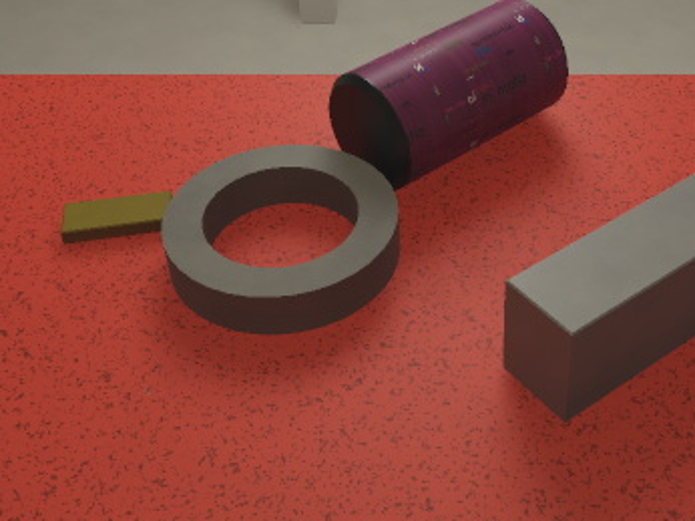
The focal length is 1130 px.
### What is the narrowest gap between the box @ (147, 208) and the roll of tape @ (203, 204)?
about 4 millimeters

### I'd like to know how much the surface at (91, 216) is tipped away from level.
about 0°

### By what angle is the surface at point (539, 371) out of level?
about 90°

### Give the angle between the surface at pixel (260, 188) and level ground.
about 90°

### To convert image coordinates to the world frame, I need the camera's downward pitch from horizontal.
about 42°

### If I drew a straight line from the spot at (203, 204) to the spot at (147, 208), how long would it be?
about 41 millimeters

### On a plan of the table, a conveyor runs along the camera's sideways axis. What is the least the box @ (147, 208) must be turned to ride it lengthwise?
about 7°

